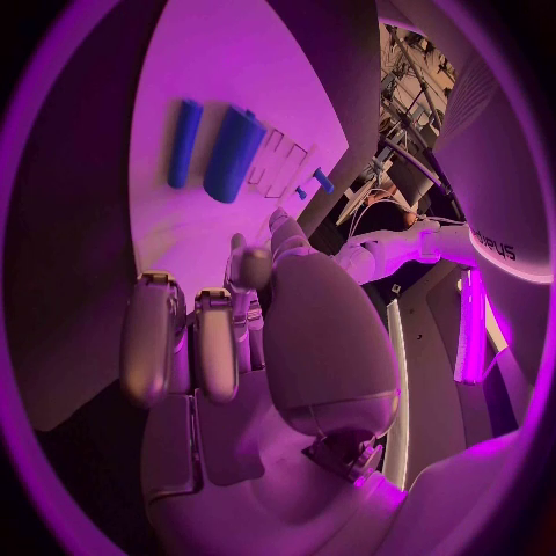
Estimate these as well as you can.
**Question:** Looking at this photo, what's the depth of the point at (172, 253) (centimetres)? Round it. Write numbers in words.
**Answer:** fifteen centimetres

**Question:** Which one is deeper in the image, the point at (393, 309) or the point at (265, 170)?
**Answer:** the point at (393, 309)

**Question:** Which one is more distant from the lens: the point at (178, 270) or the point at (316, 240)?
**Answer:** the point at (316, 240)

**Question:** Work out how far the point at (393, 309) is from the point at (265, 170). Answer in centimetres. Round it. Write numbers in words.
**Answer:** three hundred fifteen centimetres

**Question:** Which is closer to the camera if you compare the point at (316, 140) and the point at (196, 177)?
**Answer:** the point at (196, 177)

